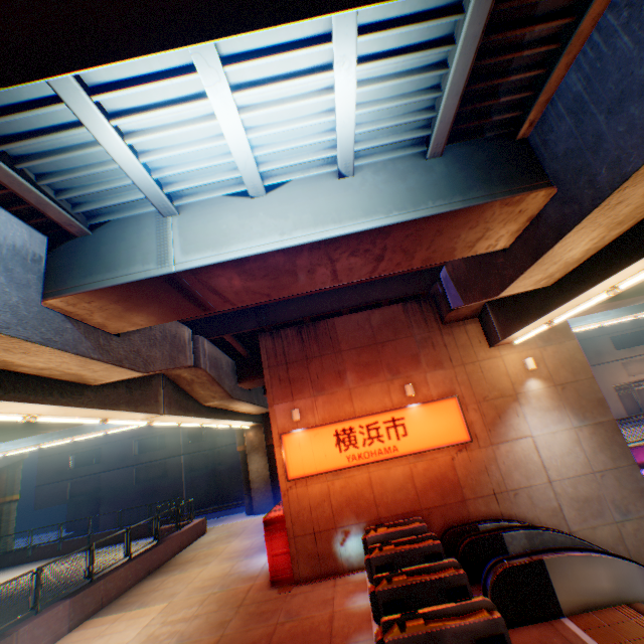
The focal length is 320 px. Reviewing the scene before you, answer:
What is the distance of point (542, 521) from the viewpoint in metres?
10.7

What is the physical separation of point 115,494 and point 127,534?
2579 centimetres

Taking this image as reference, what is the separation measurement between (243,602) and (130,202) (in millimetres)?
11806

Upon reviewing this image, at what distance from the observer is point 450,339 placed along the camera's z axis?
42.2 feet

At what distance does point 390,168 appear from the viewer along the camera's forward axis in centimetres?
631

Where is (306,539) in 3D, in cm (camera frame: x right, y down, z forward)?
(-54, 747, 1105)

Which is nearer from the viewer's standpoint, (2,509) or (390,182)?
(390,182)

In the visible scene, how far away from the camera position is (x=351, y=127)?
5.27 meters

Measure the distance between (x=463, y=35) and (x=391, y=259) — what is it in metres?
3.79

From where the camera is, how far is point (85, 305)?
640 cm

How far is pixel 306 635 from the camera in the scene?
7672 millimetres

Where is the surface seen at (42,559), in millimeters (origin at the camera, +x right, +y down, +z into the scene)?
(-20582, 17541, 23734)

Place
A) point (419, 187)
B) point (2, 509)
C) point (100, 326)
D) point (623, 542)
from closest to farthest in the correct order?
point (419, 187)
point (100, 326)
point (623, 542)
point (2, 509)

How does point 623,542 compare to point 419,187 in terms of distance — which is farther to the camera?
point 623,542

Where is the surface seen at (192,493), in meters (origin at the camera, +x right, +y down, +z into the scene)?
(-14.16, 18.78, 35.25)

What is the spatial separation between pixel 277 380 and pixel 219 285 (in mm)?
6890

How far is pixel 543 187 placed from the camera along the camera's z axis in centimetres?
591

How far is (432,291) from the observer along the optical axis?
13312 mm

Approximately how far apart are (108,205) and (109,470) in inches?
1589

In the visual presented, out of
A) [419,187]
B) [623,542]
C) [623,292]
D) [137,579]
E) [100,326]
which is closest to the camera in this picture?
[419,187]

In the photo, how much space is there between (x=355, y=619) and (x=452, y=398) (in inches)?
285

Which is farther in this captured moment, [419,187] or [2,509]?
[2,509]

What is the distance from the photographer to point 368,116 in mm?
5578
